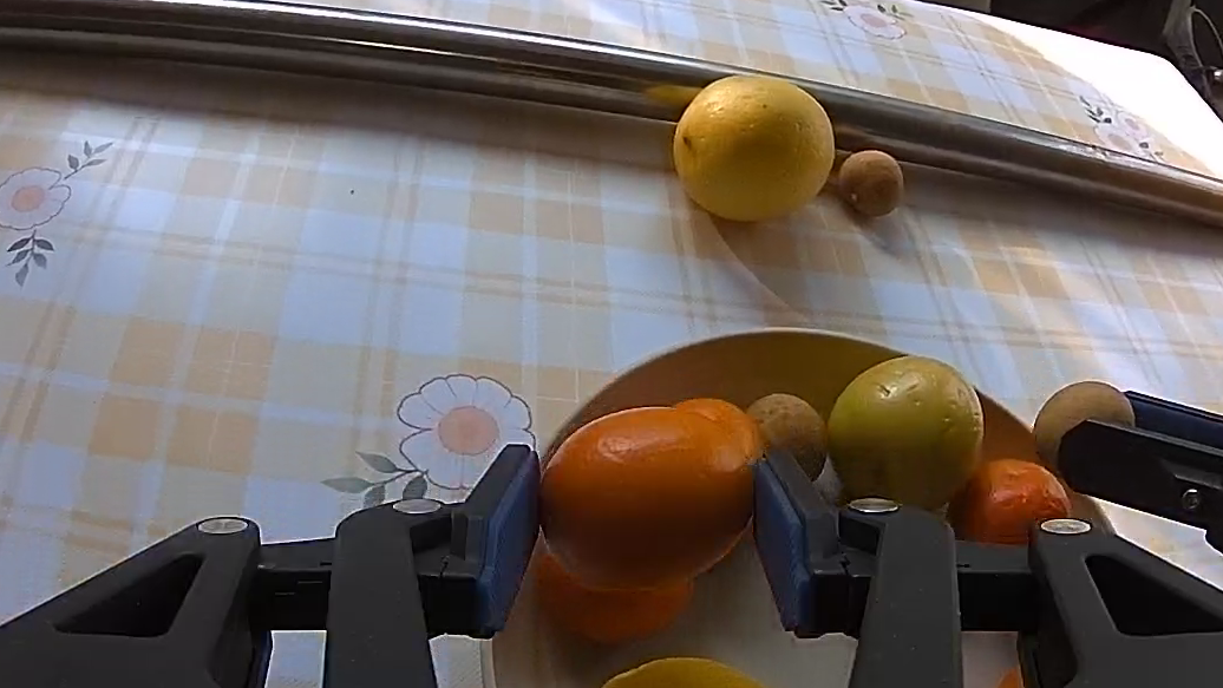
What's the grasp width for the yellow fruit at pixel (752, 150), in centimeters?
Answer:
Probably around 5.9 cm.
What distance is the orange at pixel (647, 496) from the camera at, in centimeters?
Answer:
Around 13.3 cm.
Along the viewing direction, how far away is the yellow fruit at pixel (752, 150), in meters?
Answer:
0.310 m.
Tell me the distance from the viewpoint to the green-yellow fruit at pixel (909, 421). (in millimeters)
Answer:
That's 236 mm.
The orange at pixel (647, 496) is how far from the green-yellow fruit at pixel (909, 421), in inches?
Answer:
Close to 5.0 in.
